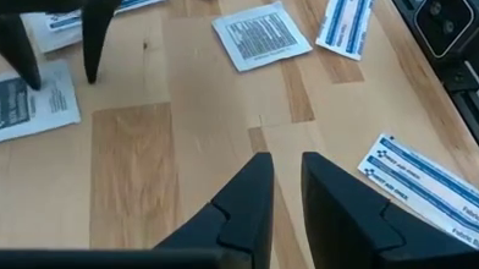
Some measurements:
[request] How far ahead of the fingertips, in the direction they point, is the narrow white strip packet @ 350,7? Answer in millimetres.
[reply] About 219 mm.
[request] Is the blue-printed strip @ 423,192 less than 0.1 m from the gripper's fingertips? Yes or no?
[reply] no
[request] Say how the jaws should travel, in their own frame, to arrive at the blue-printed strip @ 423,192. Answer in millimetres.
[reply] Move the gripper 86 mm right, 69 mm down and 98 mm forward.
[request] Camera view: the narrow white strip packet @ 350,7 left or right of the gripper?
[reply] The answer is right.
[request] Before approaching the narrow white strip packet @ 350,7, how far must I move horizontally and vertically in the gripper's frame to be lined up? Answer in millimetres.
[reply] It's 65 mm right and 21 mm up.
